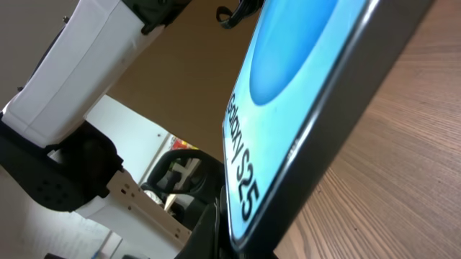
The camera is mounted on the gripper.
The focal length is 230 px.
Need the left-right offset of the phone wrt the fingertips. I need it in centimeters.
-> 1.1 cm to the right.
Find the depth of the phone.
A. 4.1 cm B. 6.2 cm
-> A
